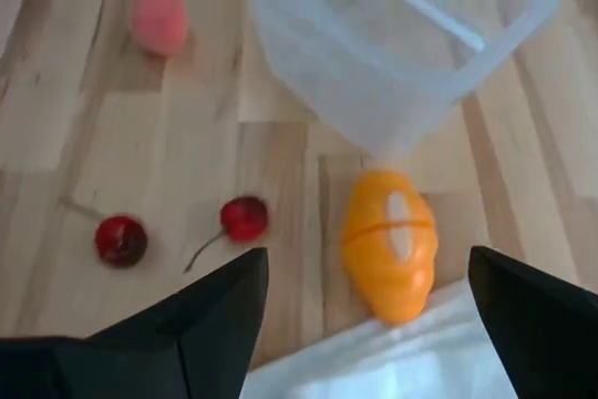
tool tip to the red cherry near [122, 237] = 113 mm
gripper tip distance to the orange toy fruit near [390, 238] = 43 mm
